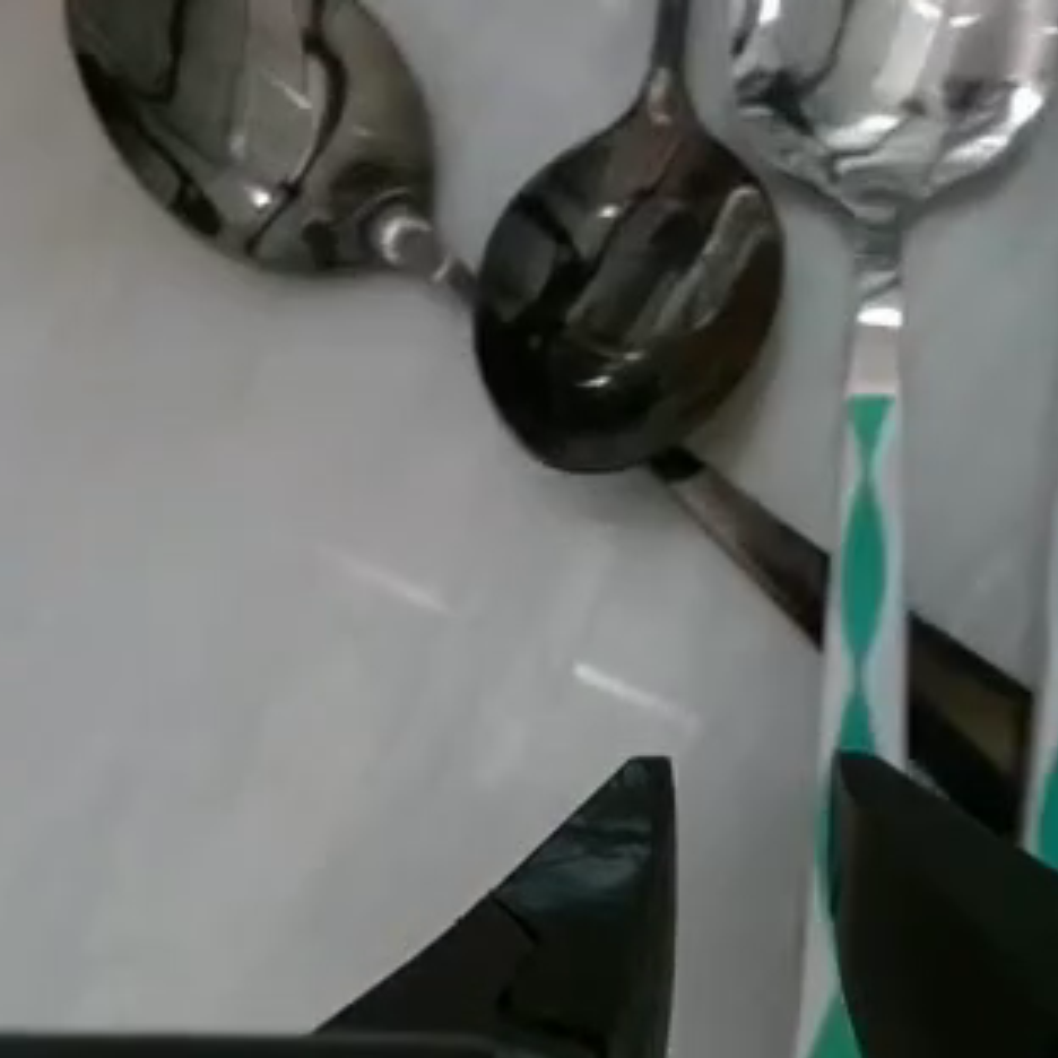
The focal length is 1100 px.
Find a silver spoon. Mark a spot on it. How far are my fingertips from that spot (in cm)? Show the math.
Where the fingertips would meet: at (735, 813), depth ≈ 11.0 cm
Silver spoon: at (635, 242), depth ≈ 13.5 cm
Forward = object depth - fingertip depth = 13.5 - 11.0 = 2.5 cm
Right of the fingertips ≈ -1.0 cm
Down from the fingertips ≈ -6.6 cm
Total distance = √(forward² + right² + down²) = √(2.5² + (-1.0)² + (-6.6)²) = 7.1 cm
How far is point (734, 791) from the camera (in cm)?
14.2
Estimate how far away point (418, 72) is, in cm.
15.8
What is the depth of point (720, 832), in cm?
14.1
